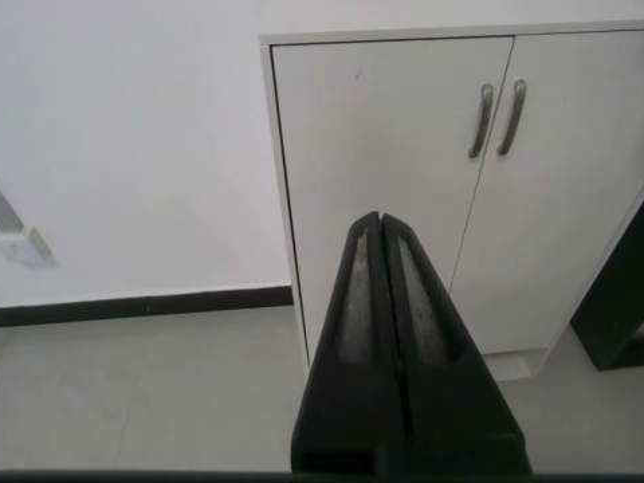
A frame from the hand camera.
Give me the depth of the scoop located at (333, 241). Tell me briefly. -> I don't see a scoop.
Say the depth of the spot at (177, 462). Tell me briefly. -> It's about 90.0 centimeters away.
